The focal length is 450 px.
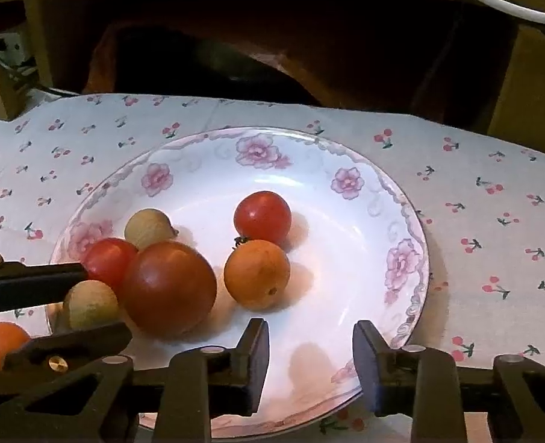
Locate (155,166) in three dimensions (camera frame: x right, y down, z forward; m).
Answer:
(-0.071, -0.033, 0.262)

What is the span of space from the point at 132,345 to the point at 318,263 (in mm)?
102

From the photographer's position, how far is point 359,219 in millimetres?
237

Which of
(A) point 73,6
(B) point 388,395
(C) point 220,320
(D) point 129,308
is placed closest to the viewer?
(B) point 388,395

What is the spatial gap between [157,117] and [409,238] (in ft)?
0.767

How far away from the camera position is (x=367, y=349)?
0.114 meters

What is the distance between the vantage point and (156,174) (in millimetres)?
262

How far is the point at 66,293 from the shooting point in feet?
0.589

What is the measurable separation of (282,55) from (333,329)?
0.241 metres

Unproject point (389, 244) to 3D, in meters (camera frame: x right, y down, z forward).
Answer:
(0.058, 0.011, 0.216)

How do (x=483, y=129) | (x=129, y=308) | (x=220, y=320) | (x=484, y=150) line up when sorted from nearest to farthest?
(x=129, y=308)
(x=220, y=320)
(x=484, y=150)
(x=483, y=129)

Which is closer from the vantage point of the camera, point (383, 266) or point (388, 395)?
point (388, 395)

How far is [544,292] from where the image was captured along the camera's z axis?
212 millimetres

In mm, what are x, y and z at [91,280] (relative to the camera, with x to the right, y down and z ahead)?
(-87, 28, 201)

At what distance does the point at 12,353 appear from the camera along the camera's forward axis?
0.420 feet

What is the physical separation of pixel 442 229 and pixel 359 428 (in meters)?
0.128

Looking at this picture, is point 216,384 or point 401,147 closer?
point 216,384

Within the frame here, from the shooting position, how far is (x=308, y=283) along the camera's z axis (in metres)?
0.223

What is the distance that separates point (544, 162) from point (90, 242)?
1.022 ft

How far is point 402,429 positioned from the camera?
0.173m

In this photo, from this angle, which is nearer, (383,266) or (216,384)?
(216,384)

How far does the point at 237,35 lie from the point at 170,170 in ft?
0.551

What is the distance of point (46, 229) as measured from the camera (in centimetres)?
27.0
